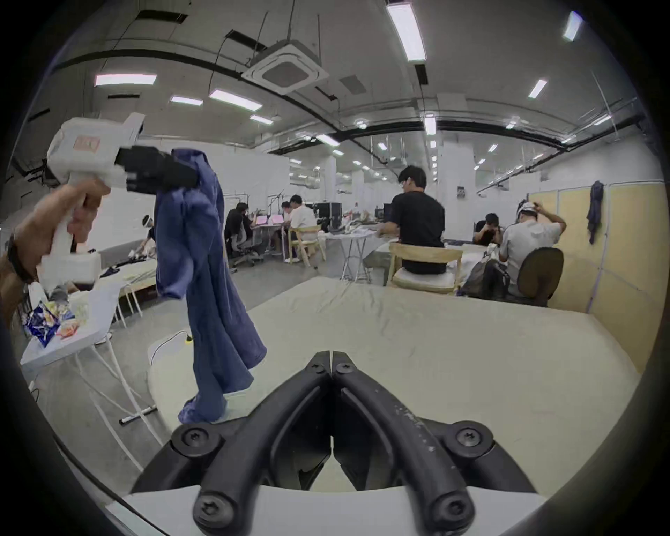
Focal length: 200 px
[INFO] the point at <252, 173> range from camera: 17 ft.
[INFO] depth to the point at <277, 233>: 14 ft.
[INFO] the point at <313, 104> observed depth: 18 ft.
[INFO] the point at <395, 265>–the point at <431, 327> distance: 3 ft.
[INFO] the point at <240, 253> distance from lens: 12 ft.
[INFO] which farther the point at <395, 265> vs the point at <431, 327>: The point at <395, 265>.
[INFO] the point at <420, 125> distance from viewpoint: 15 ft.
